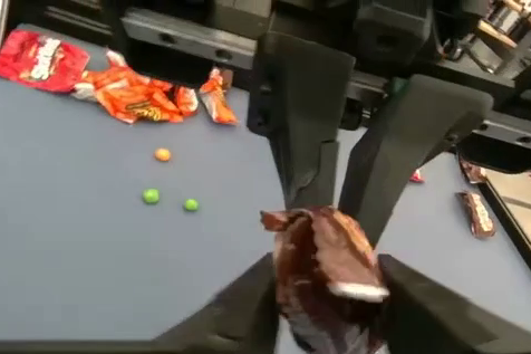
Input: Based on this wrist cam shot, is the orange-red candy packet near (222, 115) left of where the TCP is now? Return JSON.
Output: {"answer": true}
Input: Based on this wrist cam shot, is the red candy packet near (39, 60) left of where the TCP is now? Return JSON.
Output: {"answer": true}
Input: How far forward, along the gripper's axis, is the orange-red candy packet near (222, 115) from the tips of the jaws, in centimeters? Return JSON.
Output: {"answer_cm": 36}
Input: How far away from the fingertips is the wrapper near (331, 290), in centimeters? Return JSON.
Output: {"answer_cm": 3}
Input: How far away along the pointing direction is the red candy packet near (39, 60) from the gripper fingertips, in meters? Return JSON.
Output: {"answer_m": 0.30}
